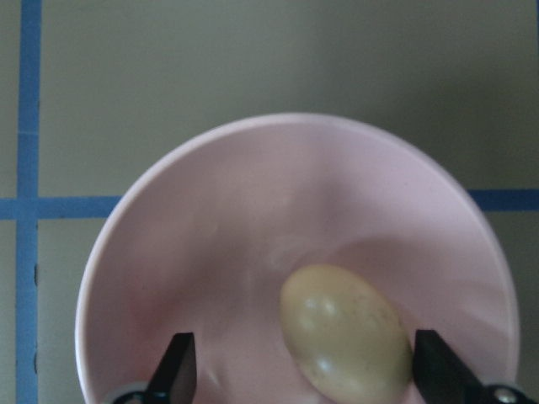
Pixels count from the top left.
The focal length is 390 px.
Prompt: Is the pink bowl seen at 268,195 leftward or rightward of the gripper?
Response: Left, judging by the image.

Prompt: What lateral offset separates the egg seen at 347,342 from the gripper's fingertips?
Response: That's 1.4 centimeters to the right.

